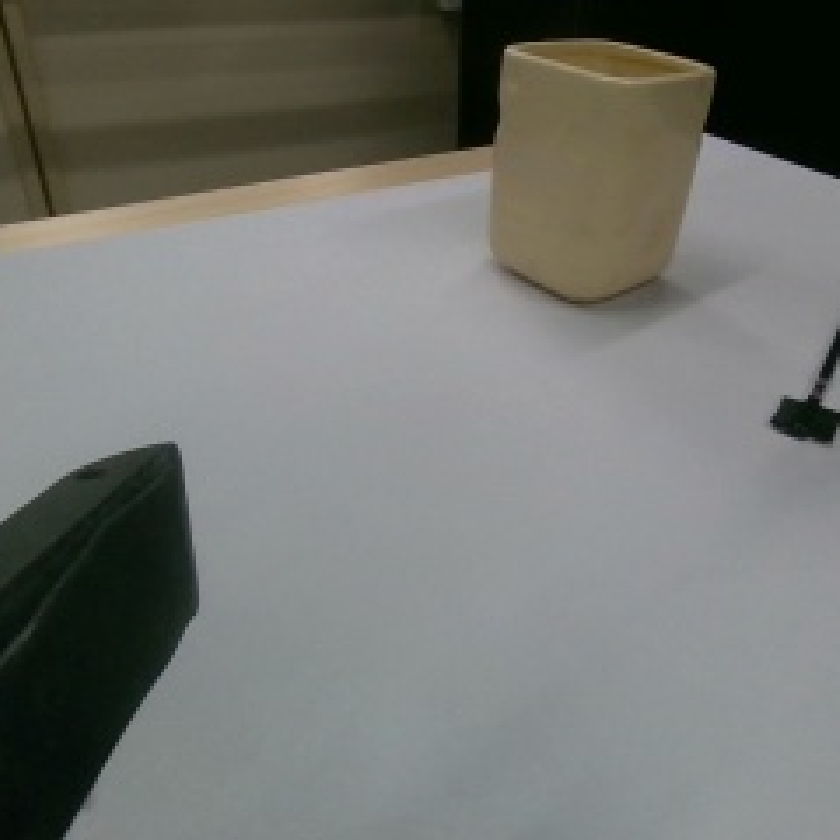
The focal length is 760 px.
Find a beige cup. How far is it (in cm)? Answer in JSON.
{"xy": [607, 99], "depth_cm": 32.6}
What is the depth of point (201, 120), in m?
1.46
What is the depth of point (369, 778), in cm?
17.9
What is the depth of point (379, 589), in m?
0.23
